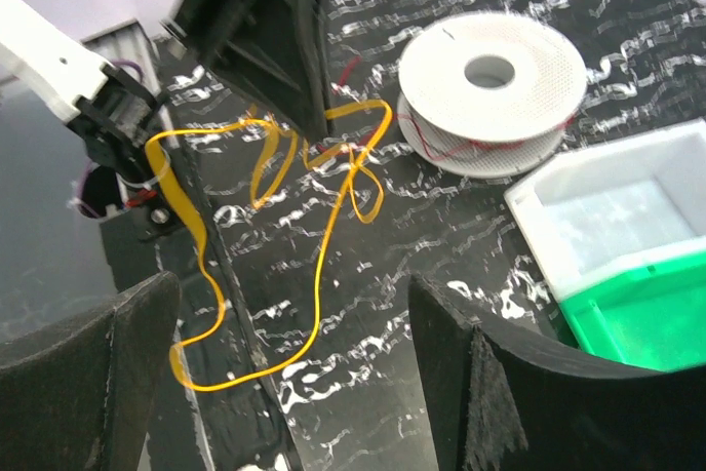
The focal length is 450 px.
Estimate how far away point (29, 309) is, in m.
0.51
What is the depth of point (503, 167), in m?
0.51
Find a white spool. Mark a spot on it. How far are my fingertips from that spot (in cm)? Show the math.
Where the fingertips would meet: pixel (291, 282), depth ≈ 14.9 cm
White spool: pixel (536, 81), depth ≈ 47.8 cm
Ahead = object depth - fingertip depth = 47.8 - 14.9 = 32.9 cm
Right of the fingertips ≈ 24.8 cm
Down from the fingertips ≈ -17.8 cm
Distance = √(ahead² + right² + down²) = √(32.9² + 24.8² + (-17.8)²) = 44.9 cm
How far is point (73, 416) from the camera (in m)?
0.08
